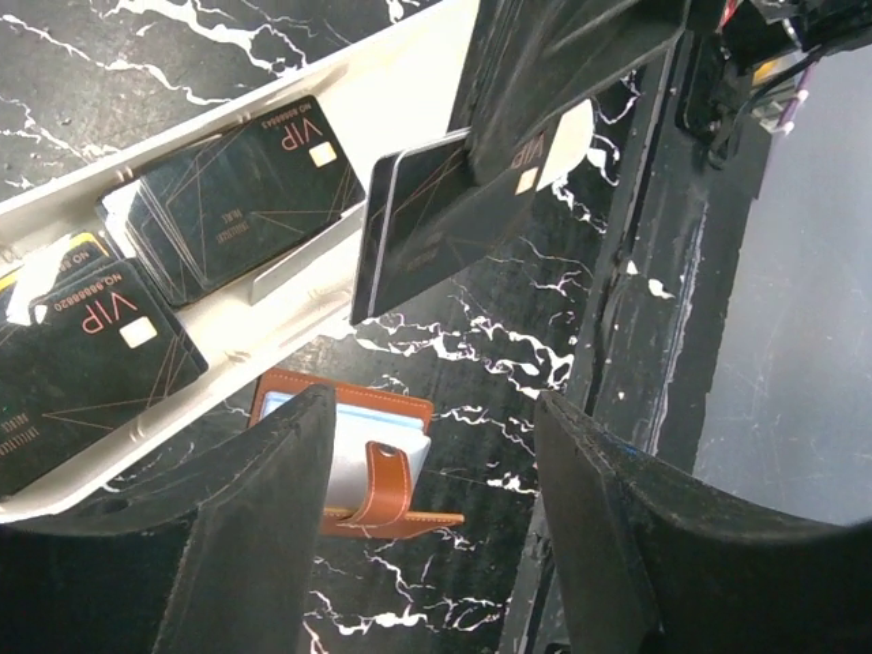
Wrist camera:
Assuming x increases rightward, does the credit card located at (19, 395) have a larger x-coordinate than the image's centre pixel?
no
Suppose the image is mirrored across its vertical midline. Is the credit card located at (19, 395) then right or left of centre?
right
